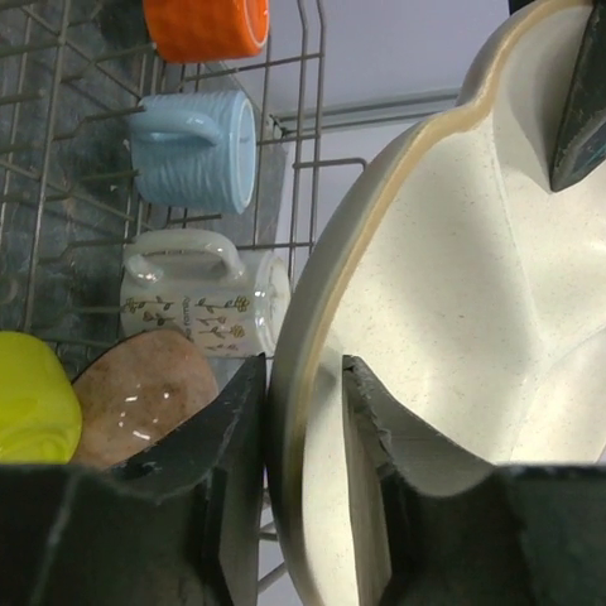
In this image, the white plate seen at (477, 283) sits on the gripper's right.
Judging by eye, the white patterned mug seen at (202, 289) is 414 millimetres from the camera.
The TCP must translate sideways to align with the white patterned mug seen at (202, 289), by 82 millimetres to the left.
